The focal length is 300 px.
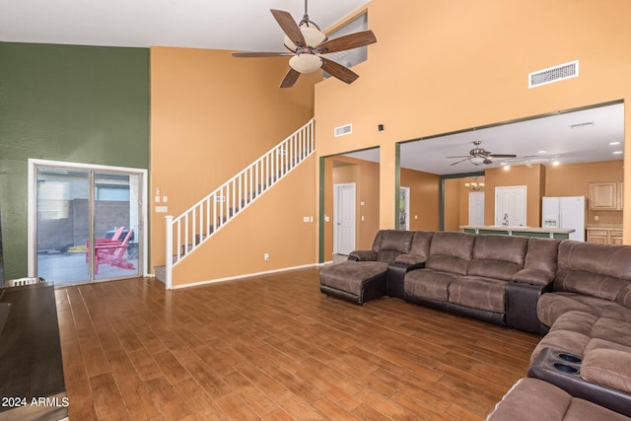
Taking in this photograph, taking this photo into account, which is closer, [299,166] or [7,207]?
[7,207]

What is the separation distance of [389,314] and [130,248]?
520 cm

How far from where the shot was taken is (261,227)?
6.23 metres

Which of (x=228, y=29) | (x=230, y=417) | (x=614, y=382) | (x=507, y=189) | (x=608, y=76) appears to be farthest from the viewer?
(x=507, y=189)

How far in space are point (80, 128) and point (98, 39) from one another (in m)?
1.62

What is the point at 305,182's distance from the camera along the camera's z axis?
7000 millimetres

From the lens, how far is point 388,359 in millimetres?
2703

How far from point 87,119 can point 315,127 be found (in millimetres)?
4559

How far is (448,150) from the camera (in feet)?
24.5

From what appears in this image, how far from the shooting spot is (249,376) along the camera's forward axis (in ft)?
8.05

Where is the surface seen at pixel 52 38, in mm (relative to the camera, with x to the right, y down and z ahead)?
(-4434, -2895, 5020)

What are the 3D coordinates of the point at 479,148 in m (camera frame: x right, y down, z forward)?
(3.61, -1.37, 6.54)

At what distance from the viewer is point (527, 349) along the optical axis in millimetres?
2898

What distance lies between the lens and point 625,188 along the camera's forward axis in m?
3.33

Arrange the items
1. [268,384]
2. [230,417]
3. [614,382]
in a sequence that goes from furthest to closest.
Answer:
[268,384]
[230,417]
[614,382]

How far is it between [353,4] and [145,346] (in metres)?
6.70

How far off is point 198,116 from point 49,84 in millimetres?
2470

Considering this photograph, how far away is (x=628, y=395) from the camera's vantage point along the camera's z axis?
1.41 metres

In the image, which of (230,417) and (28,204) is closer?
(230,417)

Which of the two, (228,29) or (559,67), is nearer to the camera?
(559,67)

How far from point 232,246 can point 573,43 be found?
5861mm

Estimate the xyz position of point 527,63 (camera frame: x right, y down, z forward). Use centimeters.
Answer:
(278, -192, 388)

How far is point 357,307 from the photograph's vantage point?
4141 millimetres
